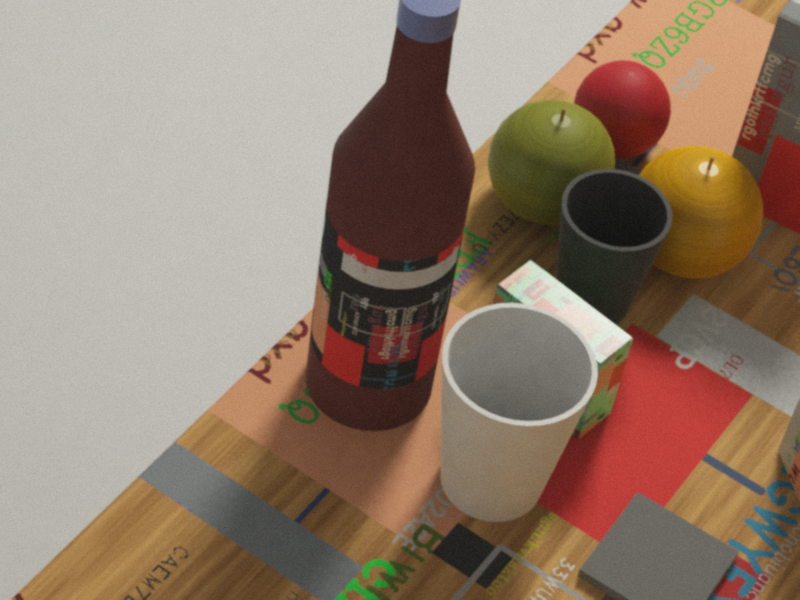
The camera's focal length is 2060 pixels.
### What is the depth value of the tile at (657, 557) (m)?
1.15 metres

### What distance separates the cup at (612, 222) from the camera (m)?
1.27 metres

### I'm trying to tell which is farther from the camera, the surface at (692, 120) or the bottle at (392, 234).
the surface at (692, 120)

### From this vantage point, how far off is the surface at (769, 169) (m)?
1.32 metres

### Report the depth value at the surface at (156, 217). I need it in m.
2.12 metres

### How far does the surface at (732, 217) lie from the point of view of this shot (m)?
1.25 metres

